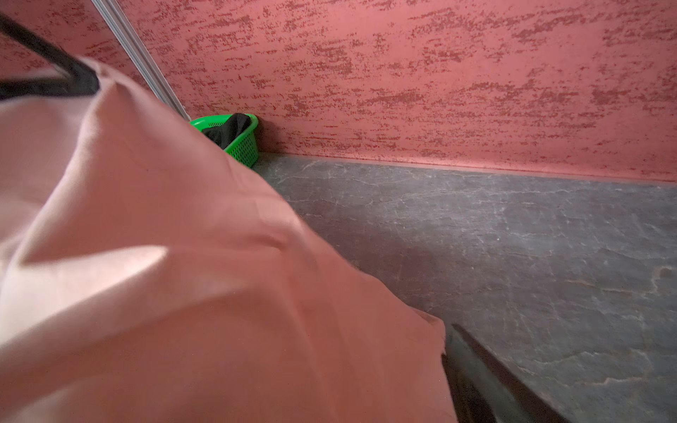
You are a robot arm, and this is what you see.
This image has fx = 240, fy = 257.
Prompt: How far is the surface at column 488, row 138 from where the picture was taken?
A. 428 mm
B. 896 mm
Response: A

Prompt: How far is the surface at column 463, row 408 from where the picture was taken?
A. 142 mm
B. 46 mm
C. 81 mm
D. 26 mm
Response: C

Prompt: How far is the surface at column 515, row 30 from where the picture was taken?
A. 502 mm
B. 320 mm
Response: B

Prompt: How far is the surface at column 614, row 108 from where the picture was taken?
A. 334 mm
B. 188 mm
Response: A

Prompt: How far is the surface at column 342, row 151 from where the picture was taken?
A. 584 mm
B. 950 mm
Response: A

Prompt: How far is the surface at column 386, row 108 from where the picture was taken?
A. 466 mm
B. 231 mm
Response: A

